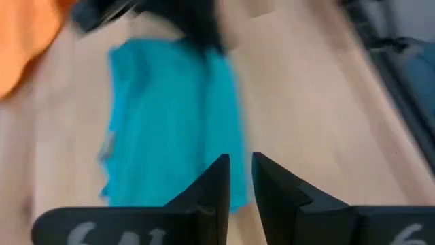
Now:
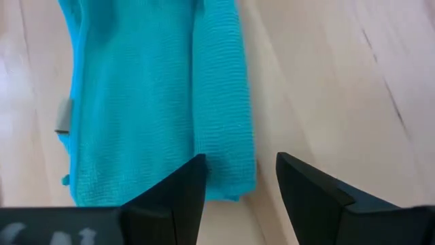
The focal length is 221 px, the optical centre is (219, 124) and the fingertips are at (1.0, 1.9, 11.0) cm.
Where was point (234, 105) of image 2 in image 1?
[233, 142]
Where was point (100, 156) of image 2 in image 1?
[131, 179]
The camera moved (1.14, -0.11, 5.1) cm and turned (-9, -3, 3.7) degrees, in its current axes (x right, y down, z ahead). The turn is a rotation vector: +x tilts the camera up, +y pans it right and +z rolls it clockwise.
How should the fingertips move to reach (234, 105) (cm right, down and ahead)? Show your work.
Match in image 1: (233, 142)
Lens distortion: small
Corrected for the turn = (233, 142) rotated by (9, 3, -3.7) degrees = (245, 106)
Disparity in x = 245 − 234 = 11 px
Pixels from centre = 245 − 219 = 26 px
Depth = (focal length × move right − pixels from centre × move ahead) / disparity = (221 × 1.14 − 26 × 5.1) / 11 = (251.94 − 132.6) / 11 = 119.34 / 11 = 10.8 cm
Right of the camera = (x − centre x) × depth / focal length = (234 − 219) × 10.8 / 221 = 0.7 cm
Down from the camera = (y − centre y) × depth / focal length = (105 − 124) × 10.8 / 221 = -0.9 cm
From the fingertips = (right, down, depth) − fingertips = (0.7, -0.9, 10.8) − (1.0, 1.9, 11.0) = (-0.3, -2.8, -0.2) cm
Between the fingers? no
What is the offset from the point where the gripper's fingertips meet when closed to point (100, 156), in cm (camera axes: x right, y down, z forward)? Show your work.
Match in image 1: (131, 179)
Lens distortion: small
Corrected for the turn = (131, 179) rotated by (9, 3, -3.7) degrees = (149, 147)
Disparity in x = 149 − 100 = 49 px
Pixels from centre = 149 − 219 = -70 px
Depth = (focal length × move right − pixels from centre × move ahead) / disparity = (221 × 1.14 − (-70) × 5.1) / 49 = (251.94 − (-357)) / 49 = 608.94 / 49 = 12.4 cm
Right of the camera = (x − centre x) × depth / focal length = (100 − 219) × 12.4 / 221 = -6.7 cm
Down from the camera = (y − centre y) × depth / focal length = (156 − 124) × 12.4 / 221 = 1.8 cm
From the fingertips = (right, down, depth) − fingertips = (-6.7, 1.8, 12.4) − (1.0, 1.9, 11.0) = (-7.7, -0.1, 1.4) cm
Between the fingers? no
